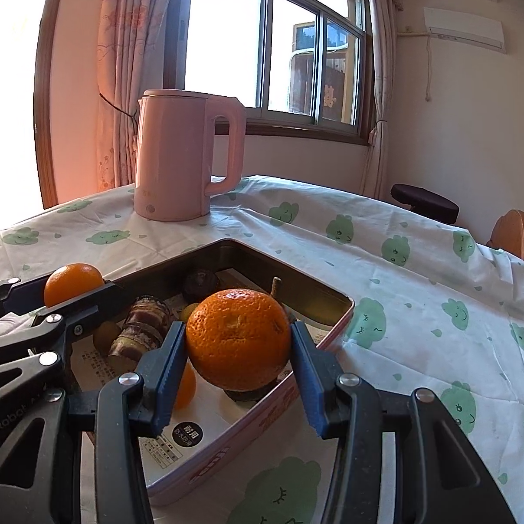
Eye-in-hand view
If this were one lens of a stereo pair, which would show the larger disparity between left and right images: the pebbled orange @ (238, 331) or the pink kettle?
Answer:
the pebbled orange
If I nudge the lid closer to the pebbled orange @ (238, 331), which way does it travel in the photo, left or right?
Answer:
right
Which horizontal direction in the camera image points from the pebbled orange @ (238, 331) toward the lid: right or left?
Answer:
left
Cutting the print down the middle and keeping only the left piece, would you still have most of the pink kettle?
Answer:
yes
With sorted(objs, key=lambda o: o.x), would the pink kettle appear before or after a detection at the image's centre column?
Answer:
before
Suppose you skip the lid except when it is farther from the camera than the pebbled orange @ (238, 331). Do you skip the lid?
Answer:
no
